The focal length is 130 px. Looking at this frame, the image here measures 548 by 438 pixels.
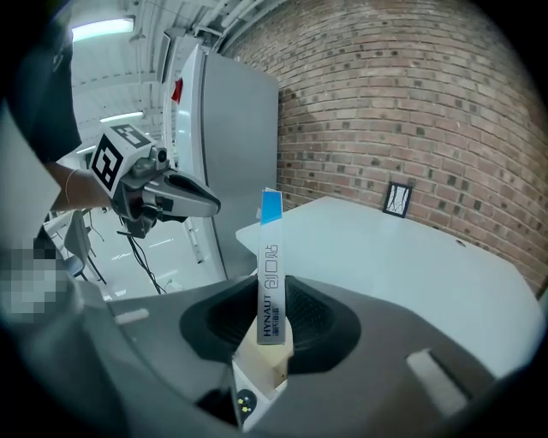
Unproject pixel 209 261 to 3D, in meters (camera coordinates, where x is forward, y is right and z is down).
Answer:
(0.925, -0.505, 0.369)

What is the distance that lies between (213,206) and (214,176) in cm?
50.2

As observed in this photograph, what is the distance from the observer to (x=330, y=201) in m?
0.661

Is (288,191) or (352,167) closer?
(352,167)

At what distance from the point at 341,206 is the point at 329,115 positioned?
0.518 meters

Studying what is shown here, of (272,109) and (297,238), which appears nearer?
(297,238)

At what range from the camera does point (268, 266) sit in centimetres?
10.7

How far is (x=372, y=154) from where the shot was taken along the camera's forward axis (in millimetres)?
505

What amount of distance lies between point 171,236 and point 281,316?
6.004 feet

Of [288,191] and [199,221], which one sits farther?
[288,191]

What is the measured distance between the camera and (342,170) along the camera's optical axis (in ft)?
2.099

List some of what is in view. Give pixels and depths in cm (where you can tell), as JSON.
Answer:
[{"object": "brick wall", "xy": [410, 102]}, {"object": "box", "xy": [270, 274], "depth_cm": 10.5}]

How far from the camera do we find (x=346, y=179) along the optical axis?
2.104 feet

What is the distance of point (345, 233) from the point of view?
0.377 metres

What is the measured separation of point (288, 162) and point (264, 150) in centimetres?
20.7

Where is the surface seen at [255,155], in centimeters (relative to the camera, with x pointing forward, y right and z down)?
(72.8, -10.6, -35.6)

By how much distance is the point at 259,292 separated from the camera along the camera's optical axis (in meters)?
0.098

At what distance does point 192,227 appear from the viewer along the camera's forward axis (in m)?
1.043
